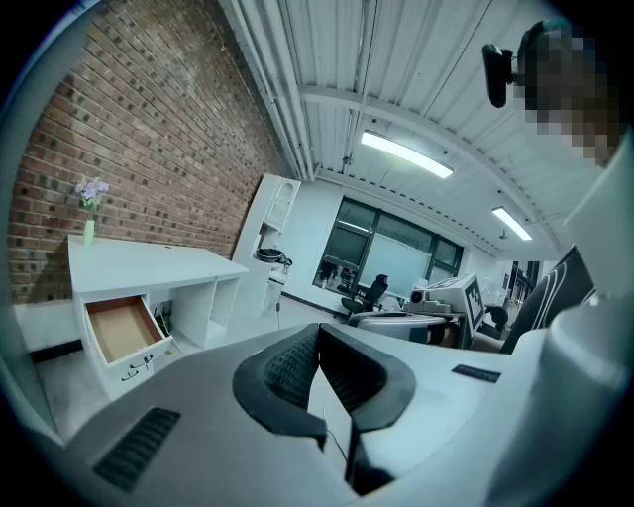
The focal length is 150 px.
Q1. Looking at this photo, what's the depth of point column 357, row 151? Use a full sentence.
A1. Point column 357, row 151 has a depth from the camera of 2.348 m.

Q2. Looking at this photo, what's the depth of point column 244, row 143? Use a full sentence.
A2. Point column 244, row 143 has a depth from the camera of 1.439 m.

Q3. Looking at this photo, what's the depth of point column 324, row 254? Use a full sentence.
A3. Point column 324, row 254 has a depth from the camera of 3.343 m.

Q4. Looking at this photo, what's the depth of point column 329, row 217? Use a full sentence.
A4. Point column 329, row 217 has a depth from the camera of 3.241 m.

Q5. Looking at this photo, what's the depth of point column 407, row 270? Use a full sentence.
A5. Point column 407, row 270 has a depth from the camera of 3.375 m.

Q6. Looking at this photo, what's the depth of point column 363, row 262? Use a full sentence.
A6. Point column 363, row 262 has a depth from the camera of 3.385 m.

